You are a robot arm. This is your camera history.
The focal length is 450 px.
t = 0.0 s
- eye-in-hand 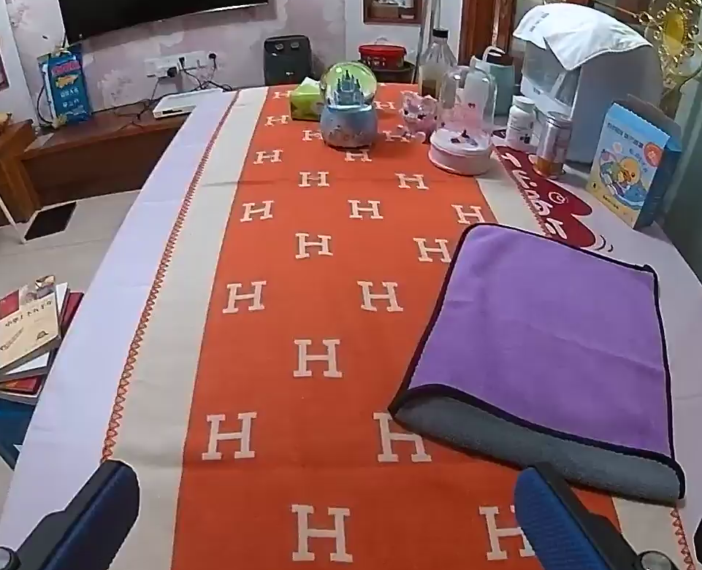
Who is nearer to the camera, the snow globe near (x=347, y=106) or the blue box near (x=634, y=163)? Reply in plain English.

Between the snow globe near (x=347, y=106) and the blue box near (x=634, y=163), the one closer to the camera is the blue box.

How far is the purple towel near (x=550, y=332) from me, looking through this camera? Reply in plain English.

The distance between the lens and the purple towel near (x=550, y=332) is 0.456 m.

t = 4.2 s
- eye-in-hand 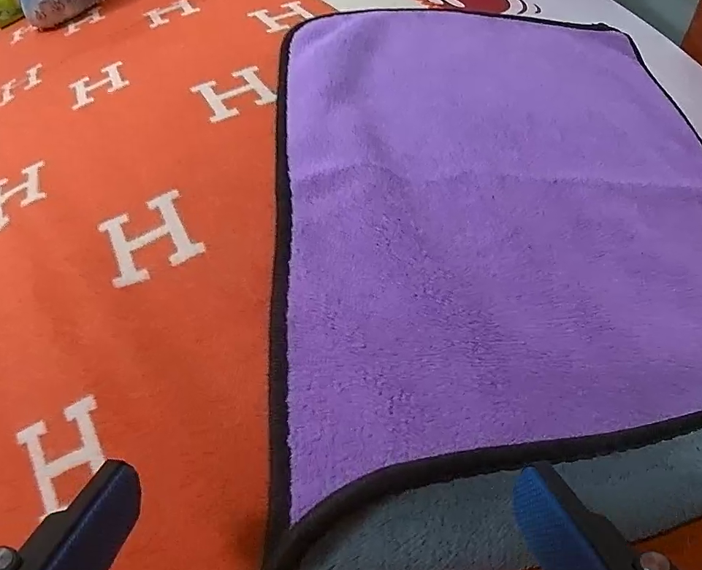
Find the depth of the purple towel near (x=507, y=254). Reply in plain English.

From where the picture was taken, the purple towel near (x=507, y=254) is about 0.181 m away.

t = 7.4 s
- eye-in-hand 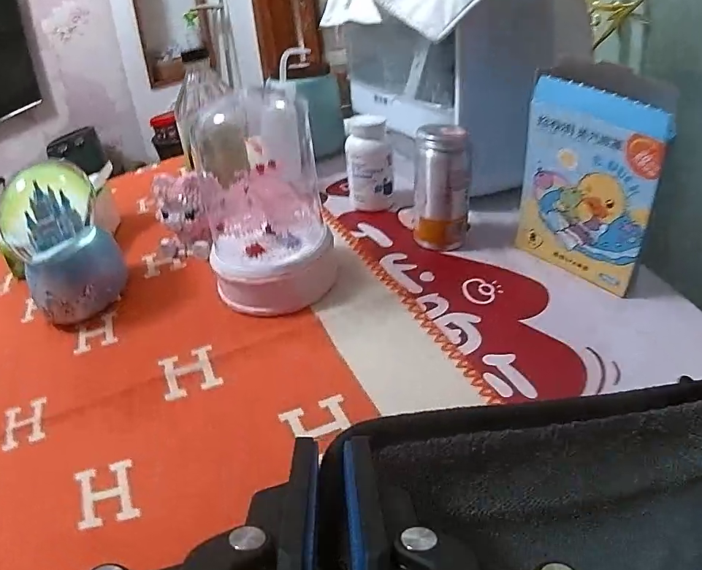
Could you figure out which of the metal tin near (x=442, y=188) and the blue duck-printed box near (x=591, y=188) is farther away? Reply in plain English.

Of the metal tin near (x=442, y=188) and the blue duck-printed box near (x=591, y=188), the one sitting further away is the metal tin.

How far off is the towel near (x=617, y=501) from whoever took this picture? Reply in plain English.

The towel near (x=617, y=501) appears at a camera distance of 0.139 m.

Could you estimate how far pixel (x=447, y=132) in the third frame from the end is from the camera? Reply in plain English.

From where the picture was taken, pixel (x=447, y=132) in the third frame from the end is about 0.726 m away.

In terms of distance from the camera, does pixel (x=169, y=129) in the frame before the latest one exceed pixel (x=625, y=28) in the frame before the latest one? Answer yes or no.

no

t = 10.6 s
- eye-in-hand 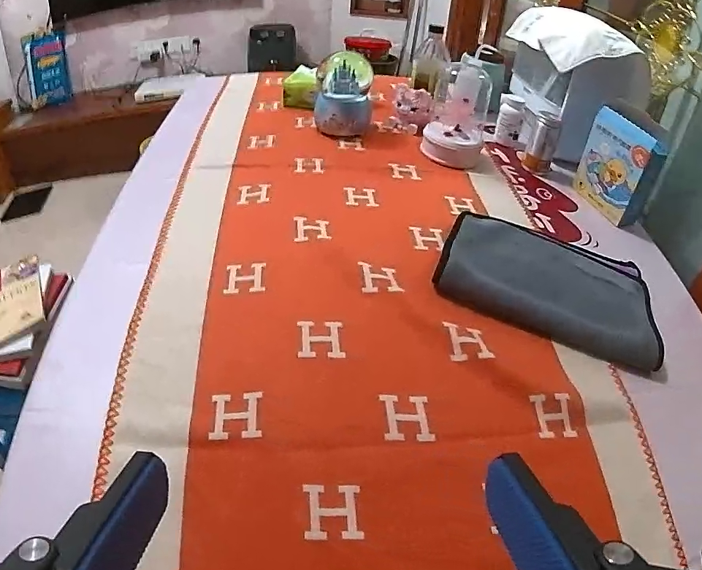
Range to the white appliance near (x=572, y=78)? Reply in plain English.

The white appliance near (x=572, y=78) is at a depth of 0.683 m.

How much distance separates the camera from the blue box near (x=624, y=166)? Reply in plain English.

Looking through the camera, the blue box near (x=624, y=166) is about 0.631 m away.

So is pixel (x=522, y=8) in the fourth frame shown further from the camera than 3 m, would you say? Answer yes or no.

no

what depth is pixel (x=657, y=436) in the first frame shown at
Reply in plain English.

Seen from the camera, pixel (x=657, y=436) in the first frame shown lies at a depth of 0.357 m.

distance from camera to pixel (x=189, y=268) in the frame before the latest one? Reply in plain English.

Pixel (x=189, y=268) in the frame before the latest one has a depth from the camera of 0.433 m.

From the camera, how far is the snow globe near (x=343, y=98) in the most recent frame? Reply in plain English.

From where the picture was taken, the snow globe near (x=343, y=98) in the most recent frame is about 0.733 m away.

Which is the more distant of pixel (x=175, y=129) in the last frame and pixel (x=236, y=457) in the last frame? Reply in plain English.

As for pixel (x=175, y=129) in the last frame and pixel (x=236, y=457) in the last frame, the farther away is pixel (x=175, y=129) in the last frame.

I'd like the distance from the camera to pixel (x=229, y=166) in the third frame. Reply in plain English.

The picture puts pixel (x=229, y=166) in the third frame at a depth of 0.314 m.

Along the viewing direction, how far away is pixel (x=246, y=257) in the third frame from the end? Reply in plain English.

The z-distance from the camera to pixel (x=246, y=257) in the third frame from the end is 0.187 m.

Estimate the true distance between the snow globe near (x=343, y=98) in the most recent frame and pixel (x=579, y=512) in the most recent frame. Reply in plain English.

The actual distance between the snow globe near (x=343, y=98) in the most recent frame and pixel (x=579, y=512) in the most recent frame is close to 0.693 m.

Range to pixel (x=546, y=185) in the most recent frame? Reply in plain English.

The camera sees pixel (x=546, y=185) in the most recent frame at a depth of 0.739 m.

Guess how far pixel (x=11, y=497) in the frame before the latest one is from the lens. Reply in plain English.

Pixel (x=11, y=497) in the frame before the latest one has a depth from the camera of 0.223 m.

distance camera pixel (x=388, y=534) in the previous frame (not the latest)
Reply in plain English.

Pixel (x=388, y=534) in the previous frame (not the latest) lies at roughly 0.075 m from the camera.

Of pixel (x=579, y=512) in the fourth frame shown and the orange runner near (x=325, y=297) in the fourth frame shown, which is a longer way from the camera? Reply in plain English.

Measured from the camera, the farther of pixel (x=579, y=512) in the fourth frame shown and the orange runner near (x=325, y=297) in the fourth frame shown is the orange runner near (x=325, y=297) in the fourth frame shown.

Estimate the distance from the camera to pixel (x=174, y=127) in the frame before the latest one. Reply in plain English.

Measured from the camera, pixel (x=174, y=127) in the frame before the latest one is 1.484 m away.

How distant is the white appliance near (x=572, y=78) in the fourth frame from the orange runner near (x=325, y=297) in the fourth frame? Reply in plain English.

The segment joining the orange runner near (x=325, y=297) in the fourth frame and the white appliance near (x=572, y=78) in the fourth frame has a length of 0.617 m.

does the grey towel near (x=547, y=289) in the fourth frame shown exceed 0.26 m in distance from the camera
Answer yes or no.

yes

